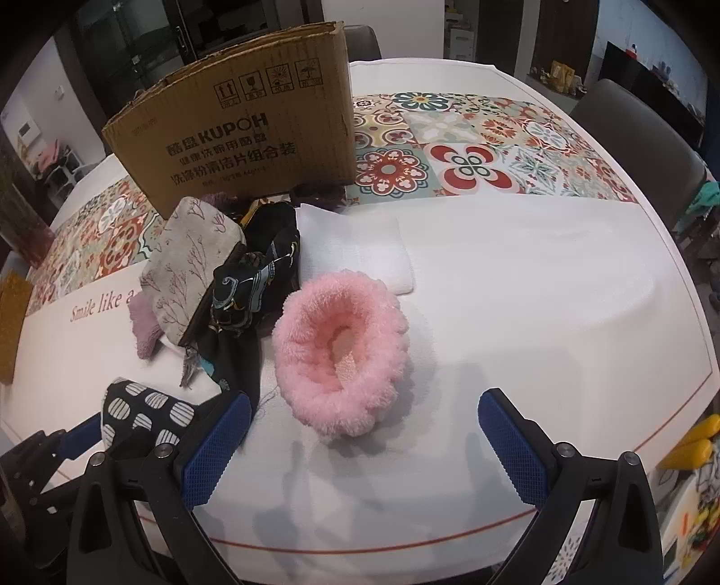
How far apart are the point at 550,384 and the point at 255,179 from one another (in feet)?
0.989

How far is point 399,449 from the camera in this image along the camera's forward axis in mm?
151

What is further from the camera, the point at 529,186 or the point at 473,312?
the point at 529,186

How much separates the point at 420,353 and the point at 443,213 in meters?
0.128

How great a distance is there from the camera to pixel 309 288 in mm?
143

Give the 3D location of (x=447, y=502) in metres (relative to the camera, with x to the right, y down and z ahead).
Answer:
(0.050, 0.116, 0.133)

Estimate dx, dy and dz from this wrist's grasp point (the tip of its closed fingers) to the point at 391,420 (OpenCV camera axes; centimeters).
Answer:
(1.5, 3.0, 3.0)

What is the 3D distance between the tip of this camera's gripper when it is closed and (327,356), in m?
0.034

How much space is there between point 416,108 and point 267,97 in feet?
0.888

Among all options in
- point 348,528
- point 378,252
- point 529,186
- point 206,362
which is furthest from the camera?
point 529,186

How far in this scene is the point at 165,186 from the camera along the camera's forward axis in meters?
0.213

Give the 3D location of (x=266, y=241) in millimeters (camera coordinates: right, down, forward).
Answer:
(-70, -49, 185)

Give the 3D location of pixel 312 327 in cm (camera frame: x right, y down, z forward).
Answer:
(-2.7, 0.9, 14.4)

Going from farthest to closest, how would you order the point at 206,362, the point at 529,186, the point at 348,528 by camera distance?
the point at 529,186 → the point at 206,362 → the point at 348,528

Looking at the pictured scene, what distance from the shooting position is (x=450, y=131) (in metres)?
0.294

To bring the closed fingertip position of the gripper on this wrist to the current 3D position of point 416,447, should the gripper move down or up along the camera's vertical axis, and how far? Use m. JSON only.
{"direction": "down", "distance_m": 0.046}

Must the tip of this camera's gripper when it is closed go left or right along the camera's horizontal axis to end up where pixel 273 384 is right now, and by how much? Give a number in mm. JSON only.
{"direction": "left", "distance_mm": 62}

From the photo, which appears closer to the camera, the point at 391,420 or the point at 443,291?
the point at 391,420

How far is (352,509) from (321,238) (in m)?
0.189

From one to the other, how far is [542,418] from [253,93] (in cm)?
30.9

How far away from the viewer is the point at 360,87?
15.22 inches

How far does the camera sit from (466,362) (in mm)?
170

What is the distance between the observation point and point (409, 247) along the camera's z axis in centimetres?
21.3

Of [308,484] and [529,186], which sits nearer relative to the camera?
[308,484]

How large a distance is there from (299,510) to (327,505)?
0.019m

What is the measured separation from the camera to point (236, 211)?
23.6 cm

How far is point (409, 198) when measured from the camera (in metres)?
0.237
